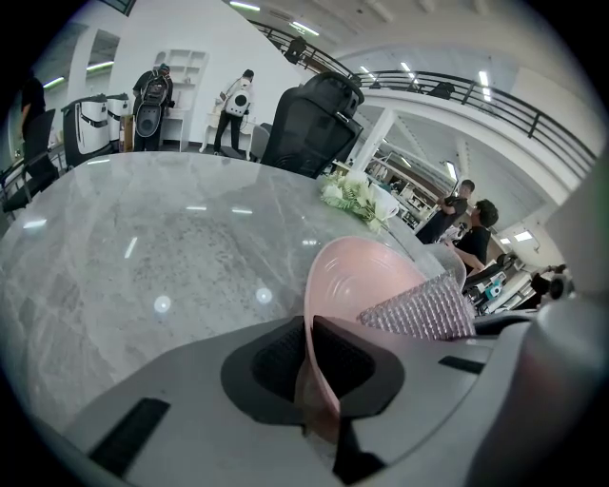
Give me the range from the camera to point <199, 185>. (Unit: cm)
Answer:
19.4 centimetres
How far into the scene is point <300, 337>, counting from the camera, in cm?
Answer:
9.6 centimetres
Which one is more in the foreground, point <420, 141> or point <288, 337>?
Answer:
Point <288, 337>
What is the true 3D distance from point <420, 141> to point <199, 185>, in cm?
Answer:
496.2 centimetres
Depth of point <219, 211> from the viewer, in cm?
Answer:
17.2 centimetres
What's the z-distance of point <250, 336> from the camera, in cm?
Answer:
7.1 centimetres
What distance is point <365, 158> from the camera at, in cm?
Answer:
273.3 centimetres
